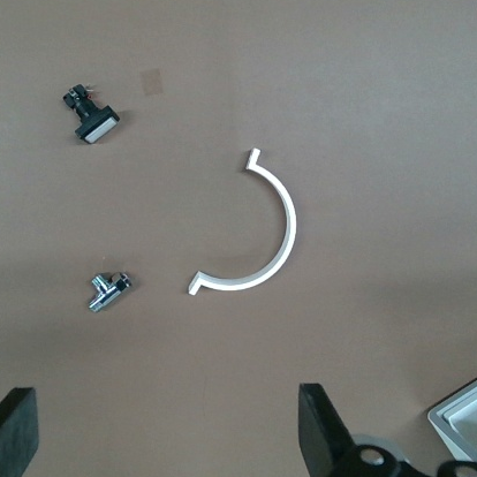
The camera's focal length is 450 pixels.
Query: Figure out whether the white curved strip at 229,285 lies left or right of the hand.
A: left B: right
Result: B
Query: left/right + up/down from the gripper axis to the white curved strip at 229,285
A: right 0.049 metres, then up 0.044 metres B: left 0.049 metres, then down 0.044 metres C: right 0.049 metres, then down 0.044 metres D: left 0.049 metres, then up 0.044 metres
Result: C
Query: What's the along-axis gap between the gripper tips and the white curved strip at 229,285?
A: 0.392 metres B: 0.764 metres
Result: A
